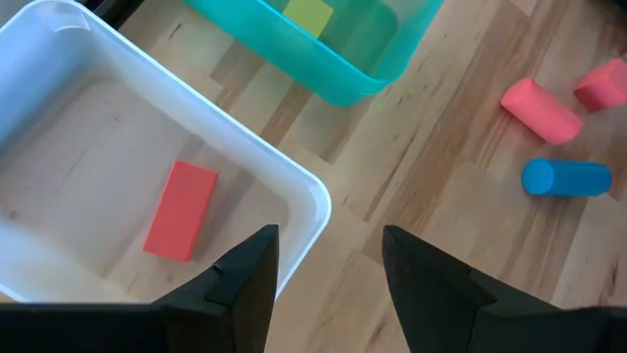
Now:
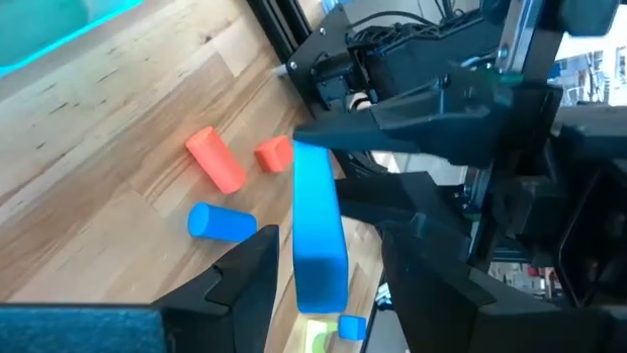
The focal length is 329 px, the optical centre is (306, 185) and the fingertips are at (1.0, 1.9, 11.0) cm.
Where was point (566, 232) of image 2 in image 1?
out of view
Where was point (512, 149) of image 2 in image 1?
out of view
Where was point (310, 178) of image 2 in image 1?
out of view
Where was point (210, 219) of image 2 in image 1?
[556, 175]
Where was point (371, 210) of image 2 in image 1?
out of view
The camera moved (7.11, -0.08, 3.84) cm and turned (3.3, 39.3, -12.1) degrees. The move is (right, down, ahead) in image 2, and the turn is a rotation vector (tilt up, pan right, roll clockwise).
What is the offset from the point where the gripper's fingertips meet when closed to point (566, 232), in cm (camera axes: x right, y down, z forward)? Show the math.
Same point in image 1: out of view, so can't triangulate
Depth: about 14.8 cm
Right of the camera: about 11.9 cm
Down from the camera: about 2.1 cm
Offset = (right, down, depth) - fingertips = (11.9, 2.1, 14.8) - (1.0, 1.9, 11.0) = (10.9, 0.2, 3.8) cm
Between the fingers? no
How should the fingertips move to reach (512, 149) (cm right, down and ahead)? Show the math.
Same point in image 1: out of view, so can't triangulate
Depth: about 15.9 cm
Right of the camera = (x - centre x) * depth / focal length = (512 - 306) * 15.9 / 329 = 10.0 cm
Down from the camera = (y - centre y) * depth / focal length = (149 - 185) * 15.9 / 329 = -1.7 cm
Offset = (right, down, depth) - fingertips = (10.0, -1.7, 15.9) - (1.0, 1.9, 11.0) = (9.0, -3.6, 4.9) cm
Between the fingers? no
